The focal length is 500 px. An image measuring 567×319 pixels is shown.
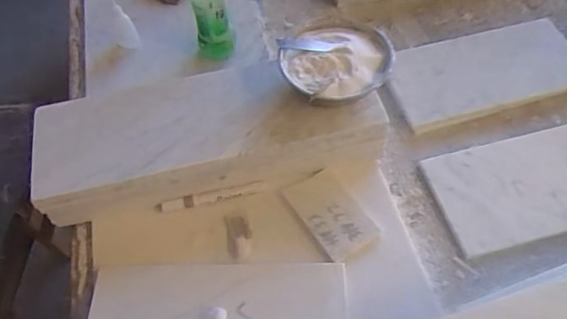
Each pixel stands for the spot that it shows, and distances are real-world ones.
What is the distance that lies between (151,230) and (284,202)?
18.5cm

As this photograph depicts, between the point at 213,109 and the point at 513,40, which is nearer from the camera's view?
the point at 213,109

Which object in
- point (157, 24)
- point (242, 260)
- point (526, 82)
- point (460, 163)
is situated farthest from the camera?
point (157, 24)

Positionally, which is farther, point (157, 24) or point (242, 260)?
point (157, 24)

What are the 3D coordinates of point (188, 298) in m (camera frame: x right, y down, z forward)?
(-0.112, 0.163, 0.592)

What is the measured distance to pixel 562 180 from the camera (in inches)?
26.58

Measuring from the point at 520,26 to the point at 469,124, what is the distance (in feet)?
0.743

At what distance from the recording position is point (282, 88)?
67.8 cm

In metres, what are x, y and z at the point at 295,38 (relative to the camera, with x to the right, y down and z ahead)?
(0.016, -0.166, 0.693)

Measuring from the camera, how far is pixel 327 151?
665 mm

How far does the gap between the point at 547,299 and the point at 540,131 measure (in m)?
0.298

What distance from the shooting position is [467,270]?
0.624m

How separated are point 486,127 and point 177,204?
1.499ft

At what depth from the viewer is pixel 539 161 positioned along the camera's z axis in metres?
0.694

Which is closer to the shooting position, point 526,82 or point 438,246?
point 438,246

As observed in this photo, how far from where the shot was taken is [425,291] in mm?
601

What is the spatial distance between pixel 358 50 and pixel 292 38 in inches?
3.64

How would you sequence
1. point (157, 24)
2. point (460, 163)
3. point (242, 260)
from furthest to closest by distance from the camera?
1. point (157, 24)
2. point (460, 163)
3. point (242, 260)

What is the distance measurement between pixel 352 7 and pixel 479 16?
225 mm

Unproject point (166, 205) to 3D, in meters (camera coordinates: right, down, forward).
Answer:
(-0.157, 0.061, 0.674)

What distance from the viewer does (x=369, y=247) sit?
2.067 ft

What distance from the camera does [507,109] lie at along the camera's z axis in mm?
754

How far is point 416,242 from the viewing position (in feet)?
2.131
